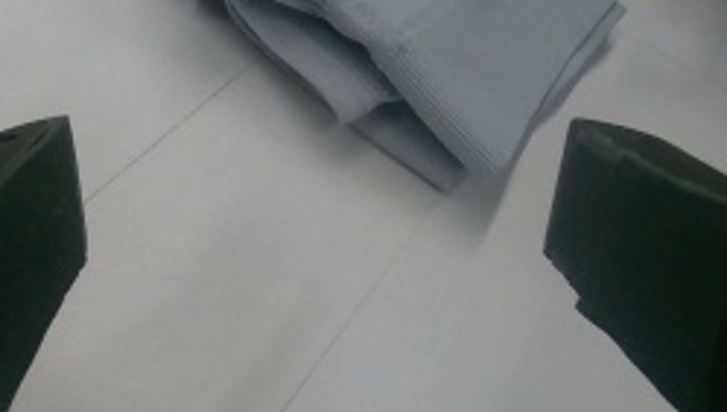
### how far between the point at column 413, row 328 and the sweater at column 401, row 4
Options: 3 cm | 12 cm | 6 cm
12 cm

### Estimate depth: the point at column 570, row 36.
Options: 29 cm | 48 cm | 130 cm | 79 cm
29 cm

### Assess if the sweater at column 401, row 4 is at a larger distance from the camera than the point at column 661, row 226.
Options: No | Yes
Yes

### Determine the distance from the point at column 229, row 308 to the point at column 468, row 226.
Options: 2 cm | 9 cm | 5 cm
9 cm

### How much depth separates the point at column 229, row 308 from the point at column 696, row 121?
Options: 5 cm | 12 cm | 25 cm
12 cm

### What's the z-distance of the point at column 413, row 328 from the camera?
Options: 6 cm | 3 cm | 11 cm | 21 cm
21 cm

### How far away does the point at column 468, row 226 sit from the point where this was shot?
Options: 34 cm | 49 cm | 24 cm
24 cm

